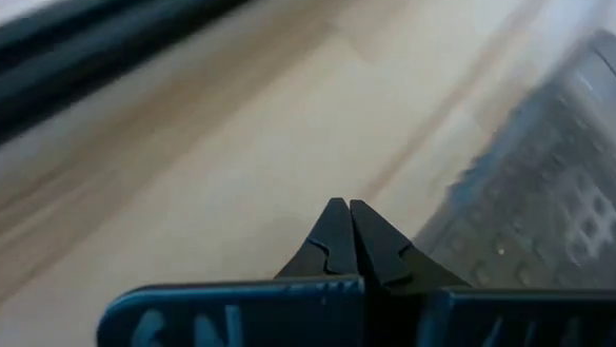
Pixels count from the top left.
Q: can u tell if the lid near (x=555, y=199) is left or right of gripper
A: Right, that's it.
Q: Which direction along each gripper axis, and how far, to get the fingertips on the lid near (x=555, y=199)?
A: Move 109 mm to the right, 24 mm down and 62 mm forward.
